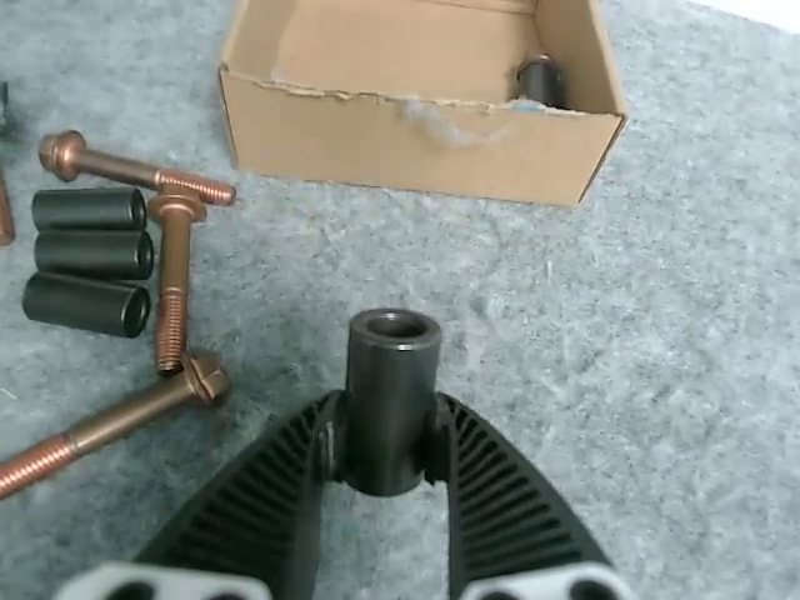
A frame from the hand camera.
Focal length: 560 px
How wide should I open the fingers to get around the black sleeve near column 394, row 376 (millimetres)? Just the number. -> 18
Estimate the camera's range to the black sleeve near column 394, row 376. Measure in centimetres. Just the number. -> 11.5
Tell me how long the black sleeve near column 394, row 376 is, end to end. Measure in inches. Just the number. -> 1.6
